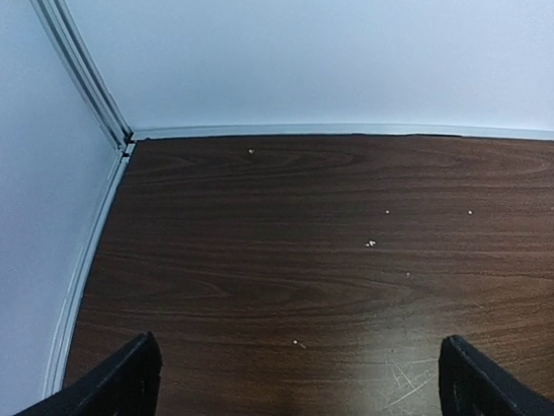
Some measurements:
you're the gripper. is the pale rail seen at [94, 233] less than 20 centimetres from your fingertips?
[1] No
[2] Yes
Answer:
[1]
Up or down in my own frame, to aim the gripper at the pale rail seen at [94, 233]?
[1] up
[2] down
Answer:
[2]
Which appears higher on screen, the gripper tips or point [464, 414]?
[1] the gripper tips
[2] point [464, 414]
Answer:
[1]
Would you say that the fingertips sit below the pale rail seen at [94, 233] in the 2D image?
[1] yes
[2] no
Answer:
[1]
